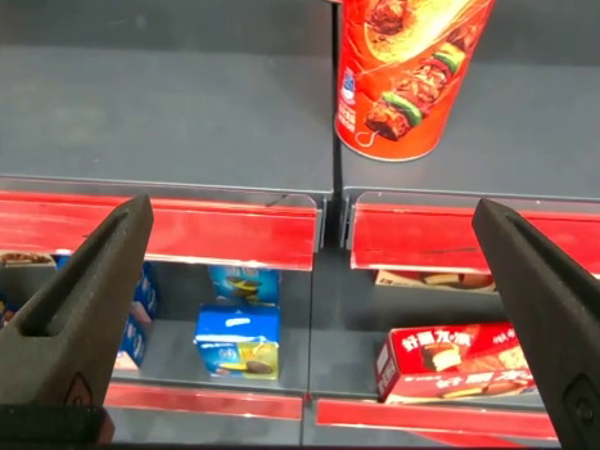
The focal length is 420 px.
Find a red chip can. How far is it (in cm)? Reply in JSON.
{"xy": [411, 31], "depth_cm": 18.8}
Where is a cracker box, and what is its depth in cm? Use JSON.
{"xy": [451, 360], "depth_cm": 43.5}
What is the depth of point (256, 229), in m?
0.235
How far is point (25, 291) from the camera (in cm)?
53.5
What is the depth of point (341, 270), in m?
0.587
